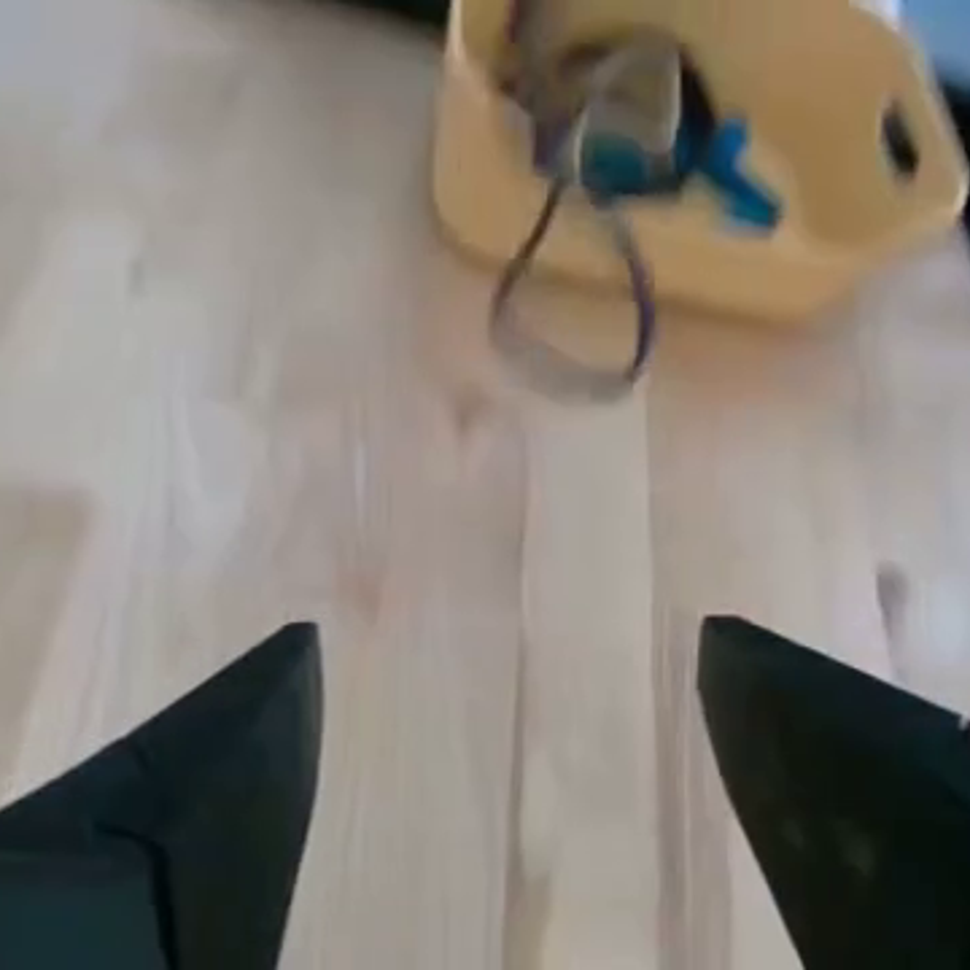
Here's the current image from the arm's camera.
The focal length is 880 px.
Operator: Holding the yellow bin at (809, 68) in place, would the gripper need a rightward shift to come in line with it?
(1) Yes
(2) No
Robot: (1)
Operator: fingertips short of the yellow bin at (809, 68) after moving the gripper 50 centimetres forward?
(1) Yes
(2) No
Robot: (2)
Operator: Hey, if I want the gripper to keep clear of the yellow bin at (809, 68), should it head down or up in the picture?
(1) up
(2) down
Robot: (2)
